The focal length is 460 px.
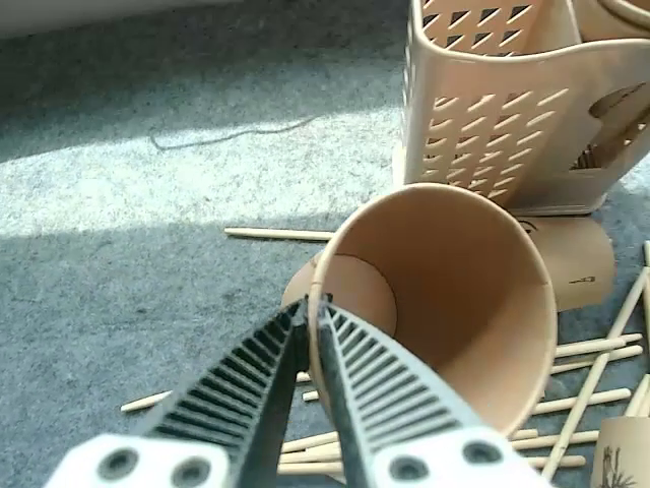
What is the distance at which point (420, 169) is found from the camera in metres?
0.265

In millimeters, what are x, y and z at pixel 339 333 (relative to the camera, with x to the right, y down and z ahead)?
(4, 23, 115)

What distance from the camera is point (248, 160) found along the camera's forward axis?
1.180 feet

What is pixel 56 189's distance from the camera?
0.370 metres

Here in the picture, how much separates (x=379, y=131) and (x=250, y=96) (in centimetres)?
11.4

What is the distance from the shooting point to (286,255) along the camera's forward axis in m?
0.325

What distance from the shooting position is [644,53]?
17.8 centimetres

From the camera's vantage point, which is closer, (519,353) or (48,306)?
(519,353)

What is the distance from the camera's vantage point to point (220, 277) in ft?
1.065

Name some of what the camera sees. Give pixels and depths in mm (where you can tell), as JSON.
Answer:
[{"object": "basket", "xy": [488, 92], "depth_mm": 200}, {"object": "lifted paper cup", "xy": [447, 295]}]

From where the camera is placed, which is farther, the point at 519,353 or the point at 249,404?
the point at 519,353

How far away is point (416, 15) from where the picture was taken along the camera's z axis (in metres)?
0.184

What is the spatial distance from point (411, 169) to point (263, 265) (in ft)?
0.406

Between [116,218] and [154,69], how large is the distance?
0.475ft

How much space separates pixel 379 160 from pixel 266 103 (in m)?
0.109

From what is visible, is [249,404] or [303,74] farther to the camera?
[303,74]

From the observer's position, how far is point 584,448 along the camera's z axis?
0.850 feet

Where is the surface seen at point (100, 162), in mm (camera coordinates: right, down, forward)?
(-183, -66, 375)
